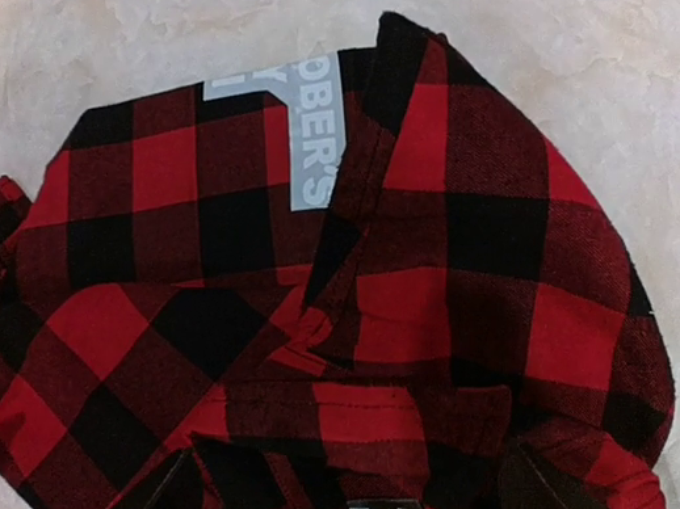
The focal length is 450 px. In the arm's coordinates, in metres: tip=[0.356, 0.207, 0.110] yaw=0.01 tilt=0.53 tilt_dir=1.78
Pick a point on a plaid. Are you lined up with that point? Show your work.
Plaid: at (351, 350)
Where the gripper would land: (365, 422)
Offset right in the image: about -0.008 m
Offset up in the image: about 0.018 m
Image right, in the arm's axes = (cos(yaw), sin(yaw)) = (cos(0.01), sin(0.01)) = (1.000, 0.010)
Image up, in the arm's axes = (-sin(yaw), cos(yaw)) = (-0.010, 1.000)
Move = offset right * image right + offset up * image up = -0.008 * (1.000, 0.010) + 0.018 * (-0.010, 1.000) = (-0.008, 0.018) m
Goal = tip + move = (0.356, 0.207) + (-0.008, 0.018) = (0.348, 0.225) m
Length of the move = sqrt((-0.008)^2 + 0.018^2) = 0.01970 m
Lined up (within 0.02 m)? 0.01970 < 0.02, so yes
